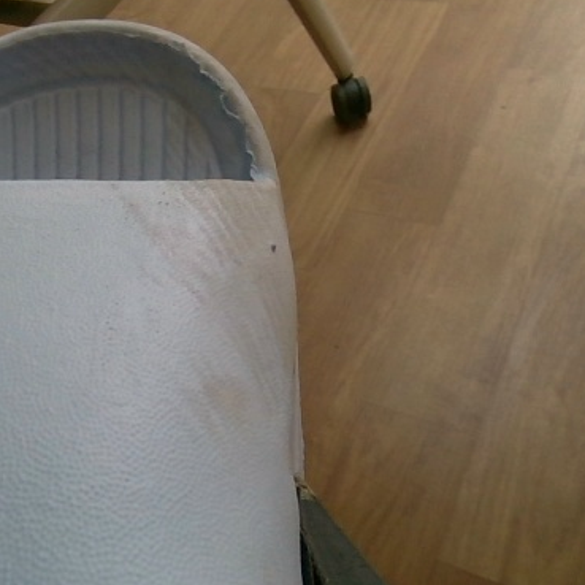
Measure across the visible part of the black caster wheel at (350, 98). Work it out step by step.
Real size ≈ 5.3 cm
Edges: (347, 80), (356, 125)
Size in pixels = √((356 - 347)² + (125 - 80)²) = 46 px
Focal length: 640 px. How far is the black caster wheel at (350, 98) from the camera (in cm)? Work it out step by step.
Depth = focal length × real size / size in pixels = 640 × 5.3 / 46 = 73.7 cm
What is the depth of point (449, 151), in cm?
72.1
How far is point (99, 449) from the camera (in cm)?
6.3
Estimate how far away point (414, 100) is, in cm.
77.5
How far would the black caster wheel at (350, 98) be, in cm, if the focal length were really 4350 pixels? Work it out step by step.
Depth = focal length × real size / size in pixels = 4350 × 5.3 / 46 = 501.2 cm
